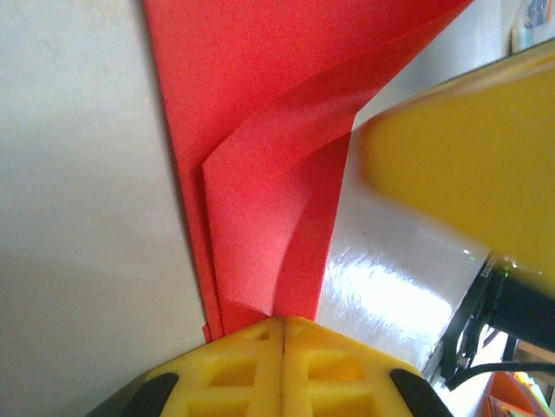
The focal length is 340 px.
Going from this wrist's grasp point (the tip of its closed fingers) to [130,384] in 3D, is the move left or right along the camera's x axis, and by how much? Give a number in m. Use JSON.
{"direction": "left", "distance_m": 0.030}

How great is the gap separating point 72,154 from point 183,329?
0.042 meters

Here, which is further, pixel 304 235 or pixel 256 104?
pixel 304 235

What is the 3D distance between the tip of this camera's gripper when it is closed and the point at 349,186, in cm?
4.9

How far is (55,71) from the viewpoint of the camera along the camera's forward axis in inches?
1.79

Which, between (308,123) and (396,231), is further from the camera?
(396,231)

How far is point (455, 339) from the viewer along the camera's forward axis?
0.266 m

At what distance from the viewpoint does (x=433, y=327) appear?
23.0 centimetres

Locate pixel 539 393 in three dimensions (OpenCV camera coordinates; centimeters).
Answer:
(43.9, 31.0, 56.8)

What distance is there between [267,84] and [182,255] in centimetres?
3.9

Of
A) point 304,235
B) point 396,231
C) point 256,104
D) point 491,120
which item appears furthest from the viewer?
point 396,231

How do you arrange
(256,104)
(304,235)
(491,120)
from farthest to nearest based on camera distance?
(304,235) > (256,104) > (491,120)

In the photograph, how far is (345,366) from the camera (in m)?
0.072

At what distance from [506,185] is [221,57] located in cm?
5.2

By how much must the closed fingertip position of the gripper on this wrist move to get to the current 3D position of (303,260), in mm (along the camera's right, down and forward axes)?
(6, -20, 3)

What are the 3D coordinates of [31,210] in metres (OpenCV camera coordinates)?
(-0.035, 0.000, 0.047)

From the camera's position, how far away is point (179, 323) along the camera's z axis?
0.233 ft

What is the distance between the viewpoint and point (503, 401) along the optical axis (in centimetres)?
56.9

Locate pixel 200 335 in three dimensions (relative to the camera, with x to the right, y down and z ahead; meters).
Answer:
(-0.017, 0.029, 0.076)

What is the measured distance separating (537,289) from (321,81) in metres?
0.316

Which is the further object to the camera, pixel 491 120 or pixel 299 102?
pixel 299 102

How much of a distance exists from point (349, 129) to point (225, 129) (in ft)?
0.140

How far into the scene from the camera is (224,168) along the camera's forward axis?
0.068 m

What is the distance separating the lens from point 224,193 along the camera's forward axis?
0.070 metres

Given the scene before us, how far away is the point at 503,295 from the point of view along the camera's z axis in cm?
30.0

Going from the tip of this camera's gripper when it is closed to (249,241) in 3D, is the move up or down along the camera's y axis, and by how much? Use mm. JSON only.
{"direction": "up", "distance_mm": 27}
